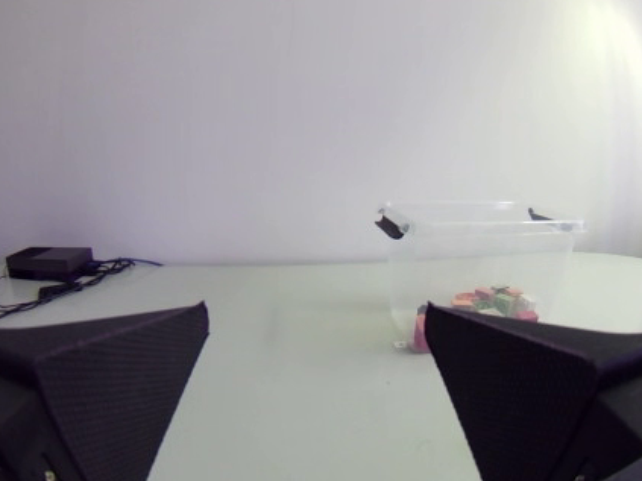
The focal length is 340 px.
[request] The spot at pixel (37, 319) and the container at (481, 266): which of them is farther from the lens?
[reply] The spot at pixel (37, 319) is deeper.
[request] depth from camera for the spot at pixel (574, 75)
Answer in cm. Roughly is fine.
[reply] 74 centimetres.
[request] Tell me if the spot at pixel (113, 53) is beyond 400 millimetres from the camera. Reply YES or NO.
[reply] YES
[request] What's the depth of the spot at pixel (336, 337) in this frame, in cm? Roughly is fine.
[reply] Estimated at 48 centimetres.
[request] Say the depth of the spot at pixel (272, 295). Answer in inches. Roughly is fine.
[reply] The camera is 25 inches from the spot at pixel (272, 295).
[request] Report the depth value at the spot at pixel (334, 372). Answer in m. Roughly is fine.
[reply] 0.39 metres from the camera.
